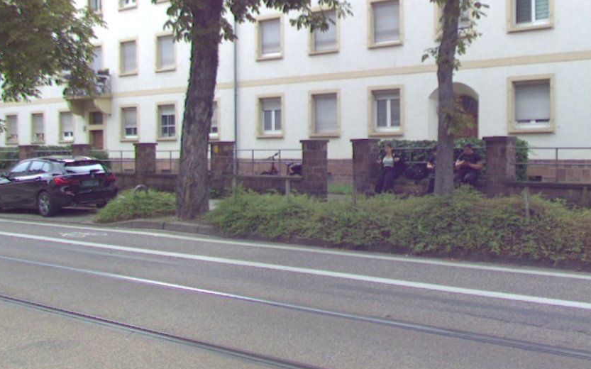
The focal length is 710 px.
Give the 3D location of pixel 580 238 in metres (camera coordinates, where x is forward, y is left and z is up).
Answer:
(9.22, -3.82, -0.70)

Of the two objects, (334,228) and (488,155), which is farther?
(488,155)

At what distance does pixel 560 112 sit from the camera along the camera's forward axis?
19.9 meters

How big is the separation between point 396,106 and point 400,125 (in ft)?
2.62

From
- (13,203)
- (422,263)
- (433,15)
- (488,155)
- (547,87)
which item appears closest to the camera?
(422,263)

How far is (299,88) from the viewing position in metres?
26.6

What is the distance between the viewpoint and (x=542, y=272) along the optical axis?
8.73m

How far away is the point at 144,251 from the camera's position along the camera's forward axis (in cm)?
1120

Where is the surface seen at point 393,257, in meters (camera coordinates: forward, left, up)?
(10.30, -1.45, -1.04)

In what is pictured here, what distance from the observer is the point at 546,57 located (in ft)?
65.9

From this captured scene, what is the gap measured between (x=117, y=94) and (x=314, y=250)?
2504 centimetres

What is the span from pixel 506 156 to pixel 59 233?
30.2 feet

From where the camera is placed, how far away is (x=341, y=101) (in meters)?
25.2

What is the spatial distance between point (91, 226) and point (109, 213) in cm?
45

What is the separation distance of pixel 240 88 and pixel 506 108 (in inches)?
456

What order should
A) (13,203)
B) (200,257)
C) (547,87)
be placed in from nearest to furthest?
1. (200,257)
2. (13,203)
3. (547,87)

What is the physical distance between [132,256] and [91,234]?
3.82 meters

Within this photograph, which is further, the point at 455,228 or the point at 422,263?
the point at 455,228

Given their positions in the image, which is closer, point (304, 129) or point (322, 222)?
point (322, 222)

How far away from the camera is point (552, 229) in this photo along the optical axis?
9.32 m

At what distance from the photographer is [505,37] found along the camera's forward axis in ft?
68.5

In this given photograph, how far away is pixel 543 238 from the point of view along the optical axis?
9445 mm

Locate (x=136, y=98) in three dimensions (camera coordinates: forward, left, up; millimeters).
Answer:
(33168, 7221, 3853)
